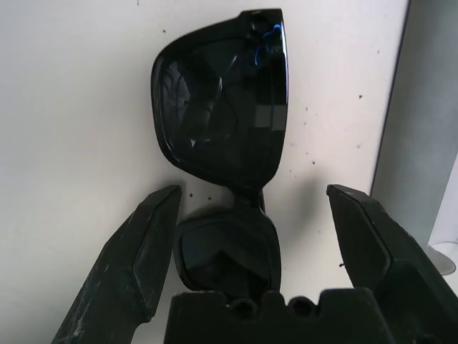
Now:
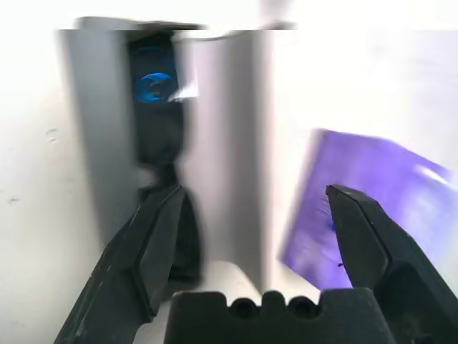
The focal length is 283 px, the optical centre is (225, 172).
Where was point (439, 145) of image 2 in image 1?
out of view
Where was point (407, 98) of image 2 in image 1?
out of view
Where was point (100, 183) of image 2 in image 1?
[377, 156]
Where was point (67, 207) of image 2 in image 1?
[345, 176]
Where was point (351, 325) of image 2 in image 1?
on the gripper
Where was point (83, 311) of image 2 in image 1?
on the gripper
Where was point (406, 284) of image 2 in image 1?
on the gripper
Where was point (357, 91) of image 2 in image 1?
out of view
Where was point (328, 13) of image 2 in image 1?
out of view
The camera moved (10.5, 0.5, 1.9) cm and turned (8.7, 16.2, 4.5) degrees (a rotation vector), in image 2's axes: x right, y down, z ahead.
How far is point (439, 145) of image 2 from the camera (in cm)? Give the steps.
Match in image 1: out of view, so can't triangulate
Depth ≈ 33.2 cm
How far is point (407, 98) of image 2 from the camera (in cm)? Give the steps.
Match in image 1: out of view, so can't triangulate
Depth ≈ 27.6 cm
